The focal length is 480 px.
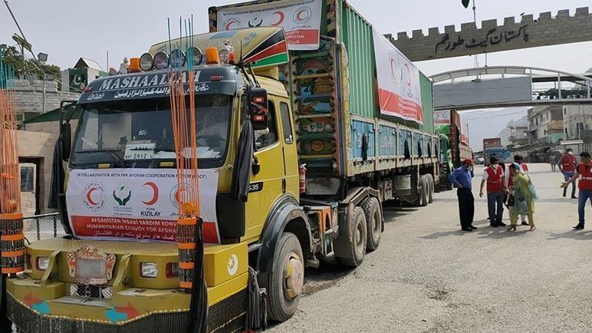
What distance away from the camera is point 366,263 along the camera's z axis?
7.61 meters

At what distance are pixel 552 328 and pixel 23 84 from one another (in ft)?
78.9

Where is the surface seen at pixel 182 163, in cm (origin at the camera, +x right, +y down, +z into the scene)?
(-88, -3, 368)

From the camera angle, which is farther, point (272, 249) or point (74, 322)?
point (272, 249)

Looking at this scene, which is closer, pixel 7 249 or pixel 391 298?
pixel 7 249

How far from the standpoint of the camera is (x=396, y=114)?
9416 millimetres

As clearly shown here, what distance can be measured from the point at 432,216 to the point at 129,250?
1029 centimetres

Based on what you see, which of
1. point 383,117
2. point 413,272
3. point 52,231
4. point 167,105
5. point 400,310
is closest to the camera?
point 167,105

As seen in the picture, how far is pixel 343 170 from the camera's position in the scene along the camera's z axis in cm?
662

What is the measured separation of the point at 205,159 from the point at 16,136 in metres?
1.58

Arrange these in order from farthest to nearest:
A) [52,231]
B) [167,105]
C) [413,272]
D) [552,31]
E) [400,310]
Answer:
[552,31]
[52,231]
[413,272]
[400,310]
[167,105]

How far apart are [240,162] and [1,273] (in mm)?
2214

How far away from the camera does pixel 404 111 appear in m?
10.2

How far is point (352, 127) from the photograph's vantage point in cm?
695

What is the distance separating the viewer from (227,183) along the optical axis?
402 centimetres

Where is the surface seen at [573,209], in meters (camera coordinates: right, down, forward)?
(7.54, 1.16, 13.04)

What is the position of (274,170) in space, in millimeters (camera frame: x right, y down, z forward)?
(-220, 42, 4823)

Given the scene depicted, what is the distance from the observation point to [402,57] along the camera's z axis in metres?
10.2

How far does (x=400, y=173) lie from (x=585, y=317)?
276 inches

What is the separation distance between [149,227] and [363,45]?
514cm

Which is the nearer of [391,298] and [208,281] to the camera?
[208,281]

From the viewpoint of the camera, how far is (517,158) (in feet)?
36.4

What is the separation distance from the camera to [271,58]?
17.8 feet
